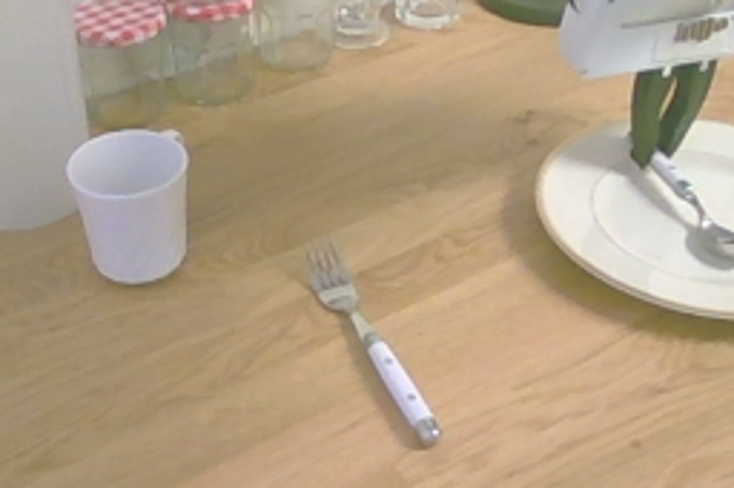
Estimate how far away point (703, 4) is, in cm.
78.6
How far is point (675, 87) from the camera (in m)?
0.83
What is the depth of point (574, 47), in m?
0.78
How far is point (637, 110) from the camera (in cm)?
86.2
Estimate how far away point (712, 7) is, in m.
0.79
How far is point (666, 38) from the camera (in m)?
0.79
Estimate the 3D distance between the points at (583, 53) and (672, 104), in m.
0.12
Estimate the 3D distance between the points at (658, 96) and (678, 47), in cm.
4.6
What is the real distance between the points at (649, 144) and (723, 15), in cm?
11.5
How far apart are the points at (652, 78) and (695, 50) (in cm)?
3.6
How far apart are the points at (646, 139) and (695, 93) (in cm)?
4.9
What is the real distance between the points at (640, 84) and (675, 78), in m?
0.03
